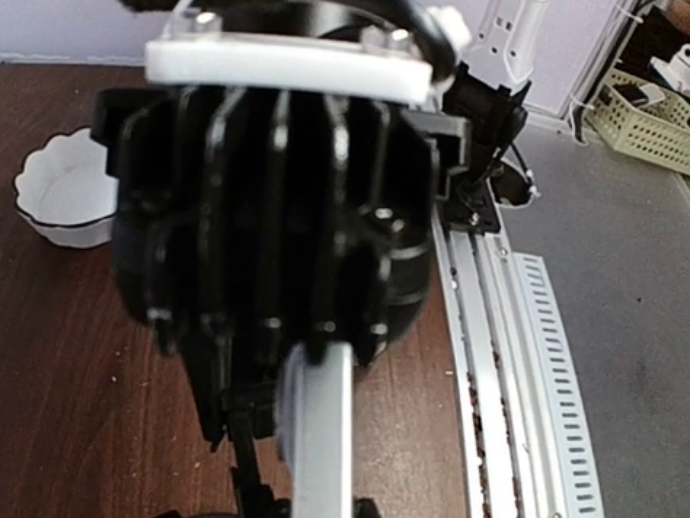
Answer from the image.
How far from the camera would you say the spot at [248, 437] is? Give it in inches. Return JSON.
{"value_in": 5.5}
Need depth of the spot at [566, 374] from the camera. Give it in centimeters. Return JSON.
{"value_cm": 42.5}
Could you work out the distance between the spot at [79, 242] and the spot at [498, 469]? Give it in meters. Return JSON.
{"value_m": 0.405}
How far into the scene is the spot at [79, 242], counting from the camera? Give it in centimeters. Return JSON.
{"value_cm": 39.1}
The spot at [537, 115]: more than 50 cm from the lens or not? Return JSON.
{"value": true}
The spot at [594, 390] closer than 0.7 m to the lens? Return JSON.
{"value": true}
